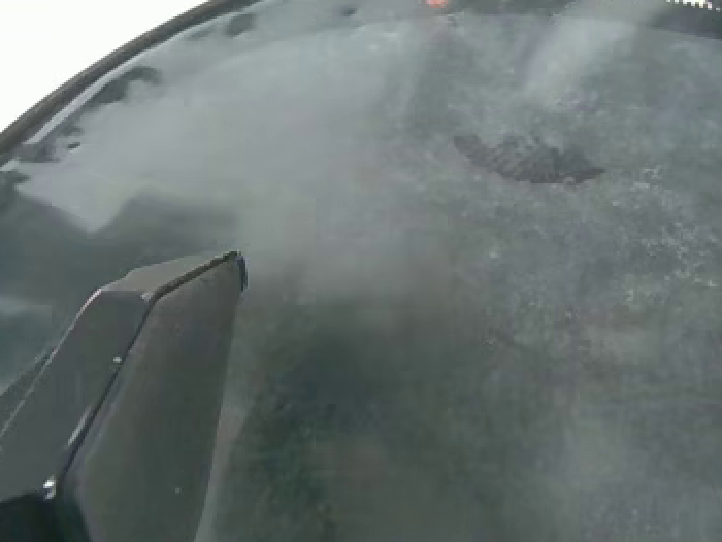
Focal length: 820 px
From where the picture was taken, the spot at pixel (271, 514) is about 10.7 cm away.
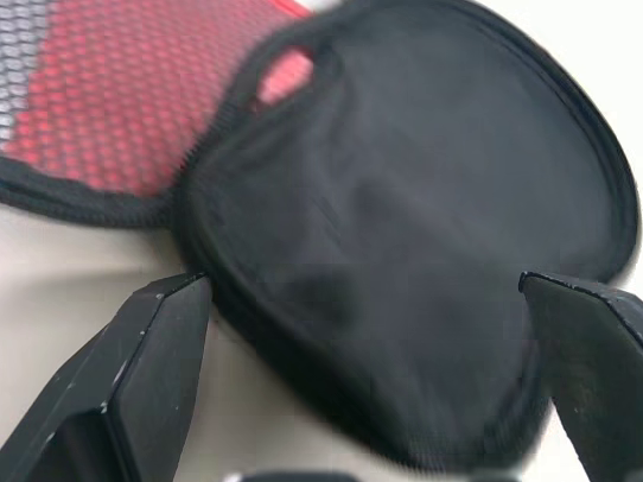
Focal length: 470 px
From where the picture was taken, the spot at pixel (157, 156) is about 12.6 cm away.
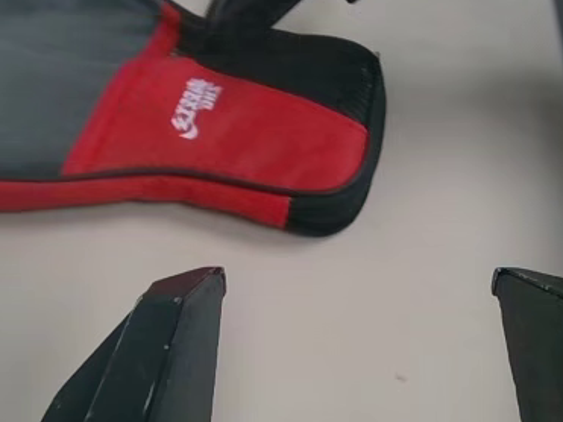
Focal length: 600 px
From where the picture was taken, the spot at pixel (252, 64) is about 29.5 cm away.
